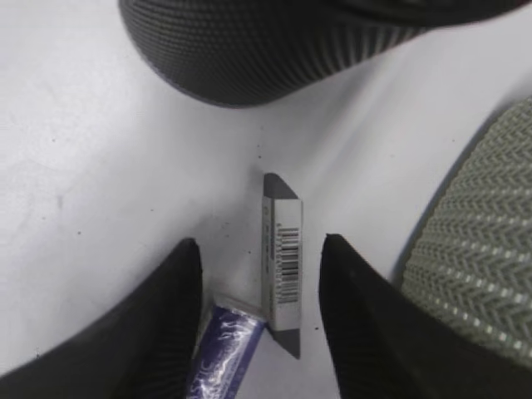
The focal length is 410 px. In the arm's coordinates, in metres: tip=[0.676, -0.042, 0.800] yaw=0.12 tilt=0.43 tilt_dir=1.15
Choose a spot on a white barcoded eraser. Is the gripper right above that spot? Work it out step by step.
White barcoded eraser: at (283, 258)
Spot straight below the gripper: (243, 248)
Offset right in the picture ≈ 0.012 m
Offset up in the picture ≈ -0.002 m
Picture right, in the arm's axes = (cos(yaw), sin(yaw)) = (cos(0.12), sin(0.12)) = (0.993, 0.120)
Picture up, in the arm's axes = (-sin(yaw), cos(yaw)) = (-0.120, 0.993)
Move = offset right × picture right + offset up × picture up = 0.012 × (0.993, 0.120) + (-0.002) × (-0.120, 0.993) = (0.012, -0.001) m
Target = tip + move = (0.676, -0.042) + (0.012, -0.001) = (0.688, -0.043) m
Length of the move = √(0.012² + (-0.001)²) = 0.012 m
Lined up (within 0.02 m)? 0.012 < 0.02, so yes
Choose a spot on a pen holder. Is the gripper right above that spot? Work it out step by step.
Pen holder: at (248, 41)
Spot straight below the gripper: (243, 248)
Offset right in the picture ≈ -0.013 m
Offset up in the picture ≈ 0.053 m
Picture right, in the arm's axes = (cos(yaw), sin(yaw)) = (cos(0.12), sin(0.12)) = (0.993, 0.120)
Picture up, in the arm's axes = (-sin(yaw), cos(yaw)) = (-0.120, 0.993)
Move = offset right × picture right + offset up × picture up = -0.013 × (0.993, 0.120) + 0.053 × (-0.120, 0.993) = (-0.019, 0.051) m
Target = tip + move = (0.676, -0.042) + (-0.019, 0.051) = (0.657, 0.009) m
Length of the move = √((-0.019)² + 0.051²) = 0.054 m
Lined up (within 0.02 m)? 0.054 ≥ 0.02, so no
